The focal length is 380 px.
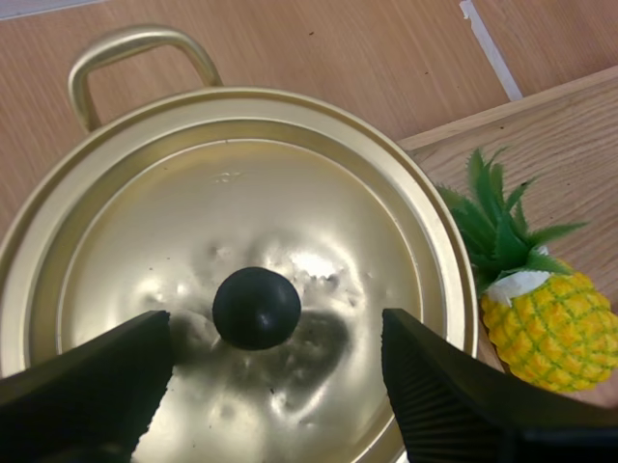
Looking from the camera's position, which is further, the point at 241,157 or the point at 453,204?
the point at 453,204

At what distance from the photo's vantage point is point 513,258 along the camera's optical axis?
174 mm

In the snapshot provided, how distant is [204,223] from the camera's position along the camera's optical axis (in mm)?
138

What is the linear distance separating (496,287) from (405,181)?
74 millimetres

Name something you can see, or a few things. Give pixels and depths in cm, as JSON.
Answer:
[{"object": "pineapple", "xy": [545, 324], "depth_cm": 17.2}]

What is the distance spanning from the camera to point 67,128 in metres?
0.203

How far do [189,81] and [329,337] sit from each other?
173 mm

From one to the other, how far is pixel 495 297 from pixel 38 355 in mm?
190

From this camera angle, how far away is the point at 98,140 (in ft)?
0.433

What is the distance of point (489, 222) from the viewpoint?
0.173m

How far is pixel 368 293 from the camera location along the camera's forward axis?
0.144 meters

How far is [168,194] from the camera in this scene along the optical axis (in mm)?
139

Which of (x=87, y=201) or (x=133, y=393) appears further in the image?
(x=87, y=201)

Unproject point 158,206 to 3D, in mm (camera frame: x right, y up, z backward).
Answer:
(-58, 9, -138)

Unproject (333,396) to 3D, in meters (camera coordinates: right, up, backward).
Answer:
(0.006, -0.060, -0.134)

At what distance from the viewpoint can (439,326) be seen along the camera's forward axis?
14.8 cm

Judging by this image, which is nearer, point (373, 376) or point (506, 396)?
point (506, 396)

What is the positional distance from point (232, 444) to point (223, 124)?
114 mm
